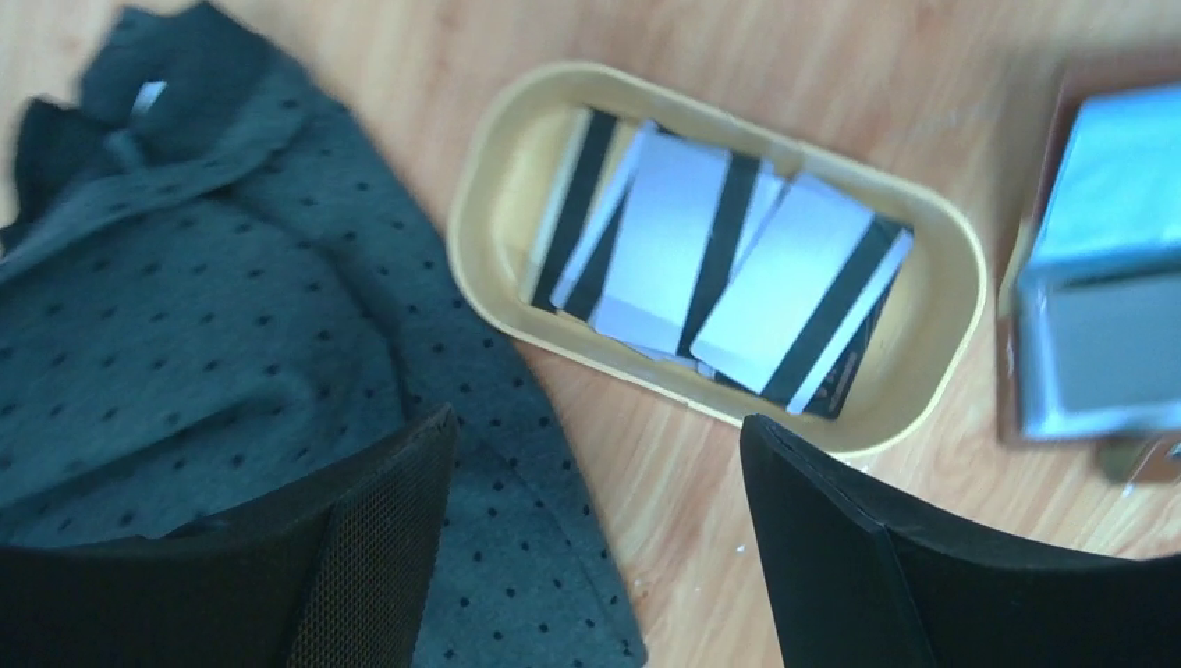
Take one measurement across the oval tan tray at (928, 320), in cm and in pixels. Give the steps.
Real span ≈ 19.1 cm
Edge pixels: (466, 167), (960, 356)
Span in the image = √((960 − 466)² + (356 − 167)²) = 529 px
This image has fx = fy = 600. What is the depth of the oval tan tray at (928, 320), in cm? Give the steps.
Distance from the camera = focal length × real span / span in the image = 600 × 19.1 / 529 = 21.7 cm
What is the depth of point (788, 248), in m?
0.242
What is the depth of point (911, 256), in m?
0.242
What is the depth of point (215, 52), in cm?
22.3
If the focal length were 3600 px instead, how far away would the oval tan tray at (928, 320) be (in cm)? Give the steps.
Distance from the camera = focal length × real span / span in the image = 3600 × 19.1 / 529 = 130.0 cm
